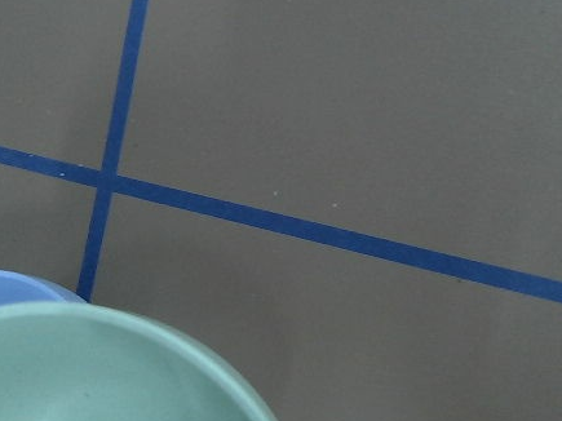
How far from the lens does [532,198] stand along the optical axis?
29.3cm

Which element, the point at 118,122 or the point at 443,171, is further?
the point at 118,122

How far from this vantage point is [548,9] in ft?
0.967

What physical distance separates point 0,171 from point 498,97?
0.285 metres

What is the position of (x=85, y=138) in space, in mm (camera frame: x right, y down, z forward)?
(-114, -42, 347)

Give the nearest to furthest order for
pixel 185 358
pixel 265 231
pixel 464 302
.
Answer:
pixel 185 358, pixel 464 302, pixel 265 231

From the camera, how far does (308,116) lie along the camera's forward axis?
0.319 metres

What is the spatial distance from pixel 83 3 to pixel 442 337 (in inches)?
10.81

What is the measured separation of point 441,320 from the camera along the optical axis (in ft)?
0.985

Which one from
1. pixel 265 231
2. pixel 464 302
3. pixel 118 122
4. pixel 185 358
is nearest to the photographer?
pixel 185 358

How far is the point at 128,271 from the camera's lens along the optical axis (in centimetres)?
33.9

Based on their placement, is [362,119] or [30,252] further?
[30,252]

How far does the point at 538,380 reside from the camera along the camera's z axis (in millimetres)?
289

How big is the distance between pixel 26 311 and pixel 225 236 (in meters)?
0.164

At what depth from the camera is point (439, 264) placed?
30.2cm

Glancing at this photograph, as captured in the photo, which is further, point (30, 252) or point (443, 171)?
point (30, 252)

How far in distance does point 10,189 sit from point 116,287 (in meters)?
0.091

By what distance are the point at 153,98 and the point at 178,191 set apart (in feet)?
0.181

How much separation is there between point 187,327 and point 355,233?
107mm

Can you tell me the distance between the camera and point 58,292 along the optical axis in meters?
0.287

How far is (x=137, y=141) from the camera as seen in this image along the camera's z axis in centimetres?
34.0

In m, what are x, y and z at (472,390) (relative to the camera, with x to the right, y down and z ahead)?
(0.095, 0.090, 0.296)

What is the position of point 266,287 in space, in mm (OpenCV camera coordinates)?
(-8, 42, 321)
